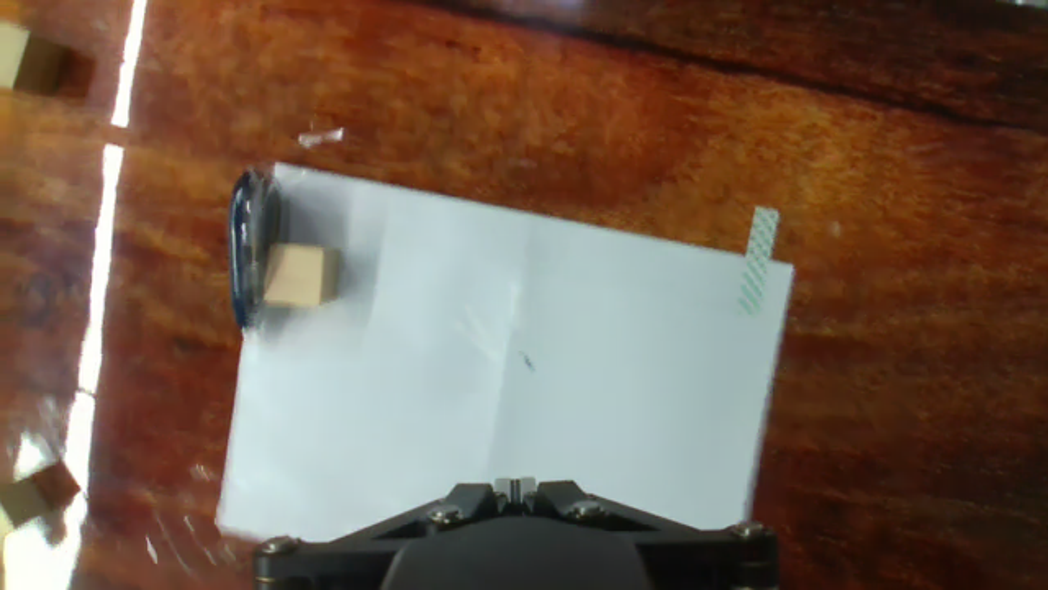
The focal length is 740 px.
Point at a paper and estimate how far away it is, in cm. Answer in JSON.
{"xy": [533, 344], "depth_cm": 41.1}
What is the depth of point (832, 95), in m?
0.398
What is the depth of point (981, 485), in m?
0.416
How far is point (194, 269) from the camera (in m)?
0.409
